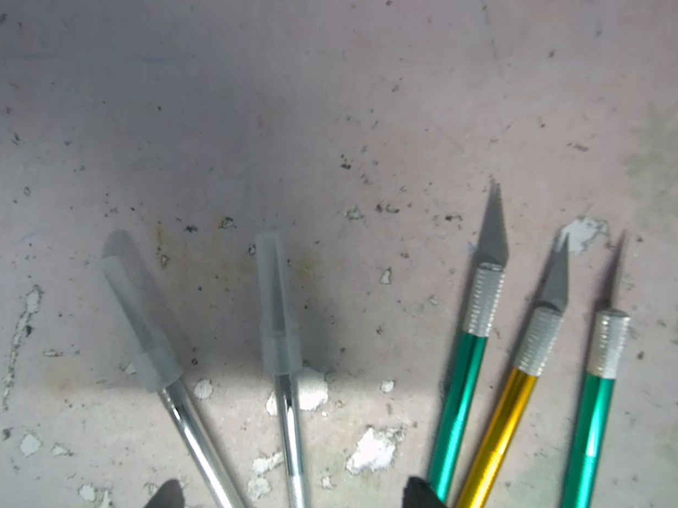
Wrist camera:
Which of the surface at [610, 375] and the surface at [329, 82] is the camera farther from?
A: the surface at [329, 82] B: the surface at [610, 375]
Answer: B
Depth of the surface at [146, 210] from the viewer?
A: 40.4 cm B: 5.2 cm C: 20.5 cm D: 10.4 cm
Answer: D
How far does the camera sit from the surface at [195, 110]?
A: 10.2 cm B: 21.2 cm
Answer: A
